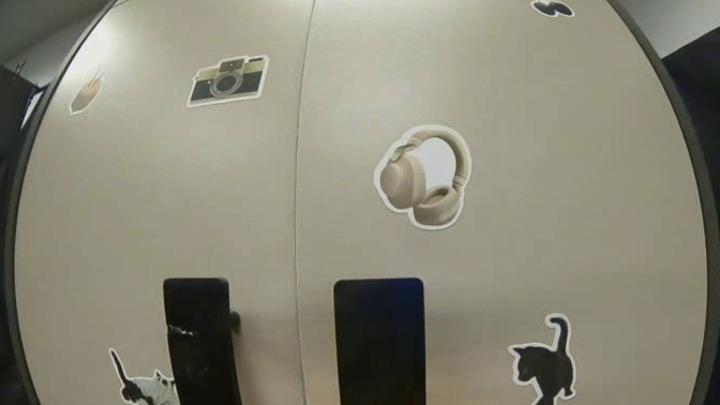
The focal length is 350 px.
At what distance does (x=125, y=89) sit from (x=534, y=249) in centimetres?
29.4

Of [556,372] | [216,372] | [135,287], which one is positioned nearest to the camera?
[216,372]

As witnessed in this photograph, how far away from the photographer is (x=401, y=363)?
0.109 m

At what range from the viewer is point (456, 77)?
0.184 m

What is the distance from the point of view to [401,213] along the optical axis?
16.3 cm

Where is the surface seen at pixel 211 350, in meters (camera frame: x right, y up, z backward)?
(-0.060, -0.064, -0.115)

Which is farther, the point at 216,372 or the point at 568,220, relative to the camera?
the point at 568,220

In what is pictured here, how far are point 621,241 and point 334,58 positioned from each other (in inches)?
8.04

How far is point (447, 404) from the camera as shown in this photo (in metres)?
0.135

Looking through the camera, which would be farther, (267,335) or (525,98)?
(525,98)

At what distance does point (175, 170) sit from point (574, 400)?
0.266 m

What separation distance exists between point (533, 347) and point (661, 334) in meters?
0.095

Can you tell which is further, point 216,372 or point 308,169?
point 308,169

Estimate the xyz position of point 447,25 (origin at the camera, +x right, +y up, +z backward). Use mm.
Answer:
(55, 138, -198)

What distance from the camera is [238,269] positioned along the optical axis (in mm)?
161

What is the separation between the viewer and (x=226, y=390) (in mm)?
111

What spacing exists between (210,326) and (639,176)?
0.244 metres

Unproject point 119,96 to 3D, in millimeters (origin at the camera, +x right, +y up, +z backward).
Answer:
(-179, 98, -199)

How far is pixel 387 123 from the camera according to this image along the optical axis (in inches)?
6.98

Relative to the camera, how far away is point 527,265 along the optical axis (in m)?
0.151

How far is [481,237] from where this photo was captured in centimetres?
15.7

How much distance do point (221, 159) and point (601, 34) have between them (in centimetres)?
29.5

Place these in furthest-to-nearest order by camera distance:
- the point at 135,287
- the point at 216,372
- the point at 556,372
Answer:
1. the point at 135,287
2. the point at 556,372
3. the point at 216,372
